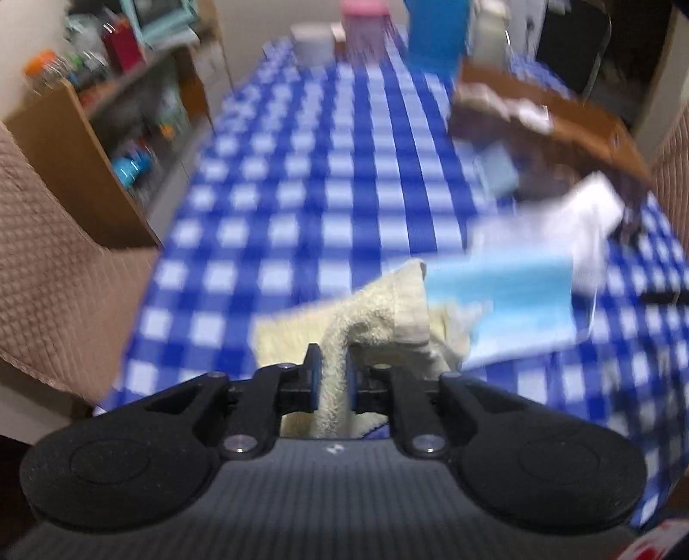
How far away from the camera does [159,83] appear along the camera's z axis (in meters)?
0.883

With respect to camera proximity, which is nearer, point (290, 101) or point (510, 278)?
point (510, 278)

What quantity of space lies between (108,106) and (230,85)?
2.059ft

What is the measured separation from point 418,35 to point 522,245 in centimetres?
49.0

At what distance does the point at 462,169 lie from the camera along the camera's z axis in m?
0.367

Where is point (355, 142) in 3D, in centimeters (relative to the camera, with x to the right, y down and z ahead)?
(2.8, -17.4, 40.2)

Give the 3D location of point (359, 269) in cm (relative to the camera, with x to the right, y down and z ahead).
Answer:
(2.3, -0.4, 29.3)

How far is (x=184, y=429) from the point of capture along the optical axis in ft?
0.198

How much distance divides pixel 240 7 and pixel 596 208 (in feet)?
4.625

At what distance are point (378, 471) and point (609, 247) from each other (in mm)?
424

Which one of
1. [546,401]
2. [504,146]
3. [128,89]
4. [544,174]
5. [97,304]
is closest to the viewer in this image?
[546,401]

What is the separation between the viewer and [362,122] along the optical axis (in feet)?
1.419

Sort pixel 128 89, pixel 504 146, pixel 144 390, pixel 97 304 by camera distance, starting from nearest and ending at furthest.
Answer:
pixel 144 390
pixel 504 146
pixel 97 304
pixel 128 89

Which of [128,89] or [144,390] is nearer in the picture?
[144,390]

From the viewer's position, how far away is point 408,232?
0.314m

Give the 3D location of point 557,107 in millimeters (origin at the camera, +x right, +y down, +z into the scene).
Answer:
(416, -307, 429)

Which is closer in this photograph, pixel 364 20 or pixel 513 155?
pixel 513 155

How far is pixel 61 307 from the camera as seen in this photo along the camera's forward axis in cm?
62.0

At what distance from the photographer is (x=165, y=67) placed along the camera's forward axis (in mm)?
850

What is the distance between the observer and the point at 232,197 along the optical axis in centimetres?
35.5

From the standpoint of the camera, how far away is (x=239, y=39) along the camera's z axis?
42.52 inches

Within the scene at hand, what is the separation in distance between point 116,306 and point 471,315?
763mm

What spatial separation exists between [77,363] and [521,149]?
38.43 inches
